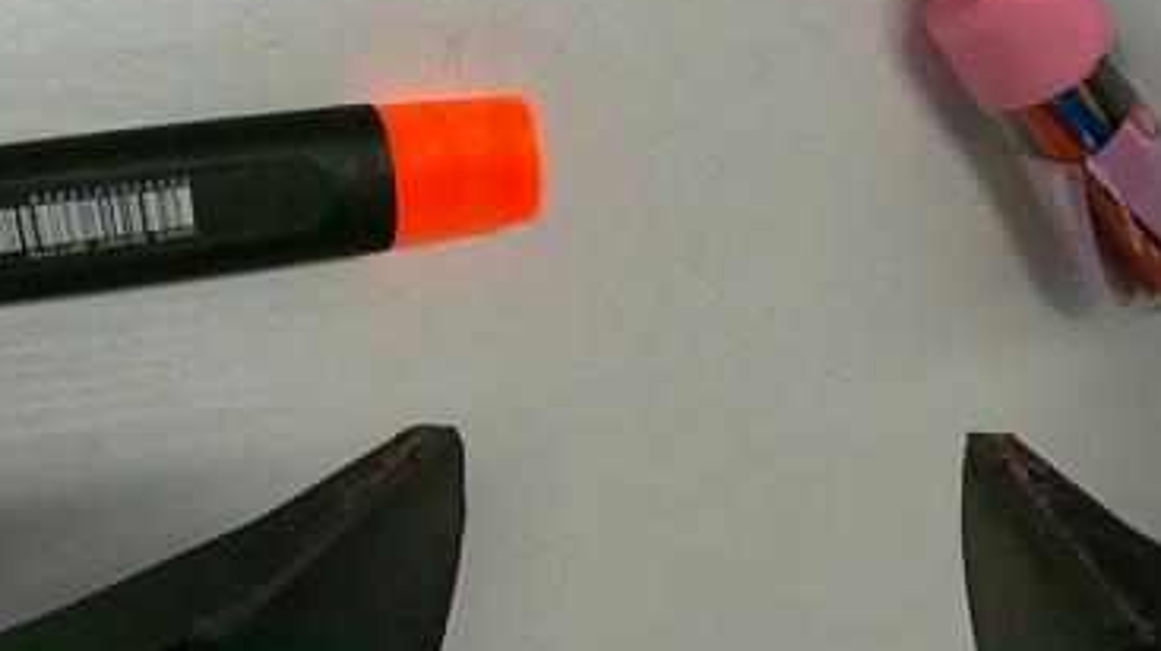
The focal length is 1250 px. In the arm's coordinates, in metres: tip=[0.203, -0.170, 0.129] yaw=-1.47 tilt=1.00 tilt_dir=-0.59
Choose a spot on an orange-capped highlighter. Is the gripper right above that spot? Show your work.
Orange-capped highlighter: pixel (245, 194)
Spot straight below the gripper: (284, 328)
Gap right in the image ≈ -0.011 m
Gap up in the image ≈ 0.026 m
Image right, in the arm's axes = (cos(yaw), sin(yaw)) = (cos(-1.47), sin(-1.47)) = (0.101, -0.995)
Image up, in the arm's axes = (-sin(yaw), cos(yaw)) = (0.995, 0.101)
Move = gap right · image right + gap up · image up = -0.011 · (0.101, -0.995) + 0.026 · (0.995, 0.101) = (0.025, 0.014) m
New position = tip + move = (0.203, -0.170) + (0.025, 0.014) = (0.228, -0.156) m
Distance to move = √(0.025² + 0.014²) = 0.029 m
Lined up (within 0.02 m)? 0.029 ≥ 0.02, so no
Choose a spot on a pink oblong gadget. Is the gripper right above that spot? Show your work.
Pink oblong gadget: pixel (1017, 14)
Spot straight below the gripper: (284, 328)
Gap right in the image ≈ 0.175 m
Gap up in the image ≈ 0.063 m
Image right, in the arm's axes = (cos(yaw), sin(yaw)) = (cos(-1.47), sin(-1.47)) = (0.101, -0.995)
Image up, in the arm's axes = (-sin(yaw), cos(yaw)) = (0.995, 0.101)
Move = gap right · image right + gap up · image up = 0.175 · (0.101, -0.995) + 0.063 · (0.995, 0.101) = (0.080, -0.168) m
New position = tip + move = (0.203, -0.170) + (0.080, -0.168) = (0.283, -0.338) m
Distance to move = √(0.080² + (-0.168)²) = 0.186 m
Lined up (within 0.02 m)? 0.186 ≥ 0.02, so no
